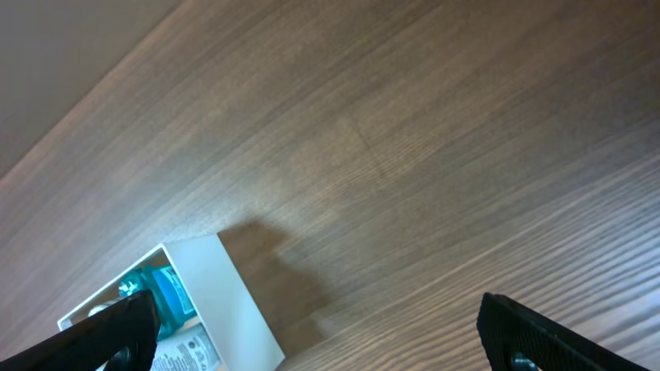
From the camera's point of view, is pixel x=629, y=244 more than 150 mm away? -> Yes.
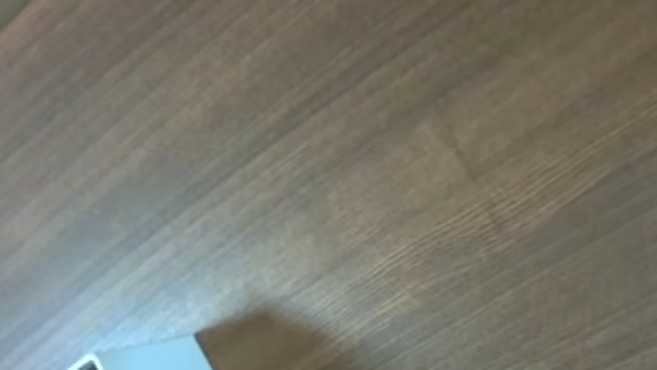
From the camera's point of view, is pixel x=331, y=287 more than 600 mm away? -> No.
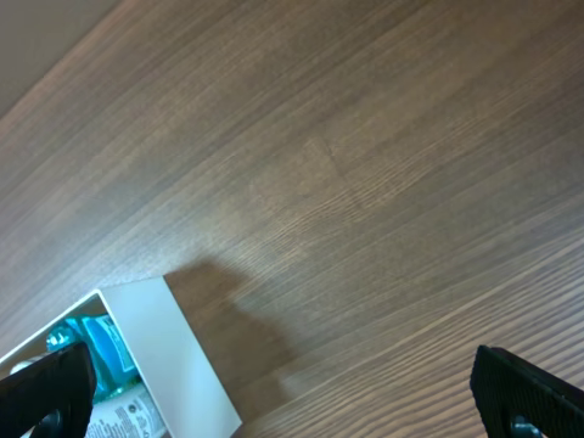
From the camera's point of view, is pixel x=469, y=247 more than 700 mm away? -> No.
